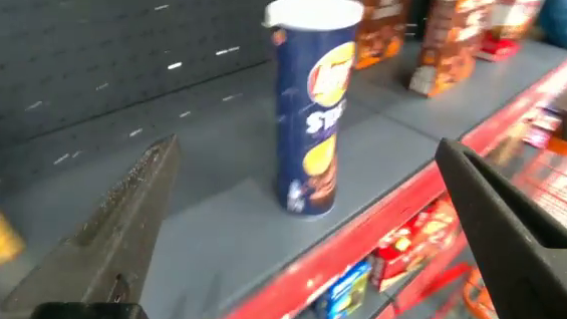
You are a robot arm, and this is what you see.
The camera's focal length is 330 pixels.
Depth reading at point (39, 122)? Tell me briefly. I'd say 0.374 metres.
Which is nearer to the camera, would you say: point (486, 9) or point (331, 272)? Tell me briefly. Closer: point (331, 272)
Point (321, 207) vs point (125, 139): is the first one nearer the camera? Yep.
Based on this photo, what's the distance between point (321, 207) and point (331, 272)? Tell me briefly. Approximately 0.069 metres.
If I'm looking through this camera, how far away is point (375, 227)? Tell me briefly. Point (375, 227) sits about 0.371 metres away.
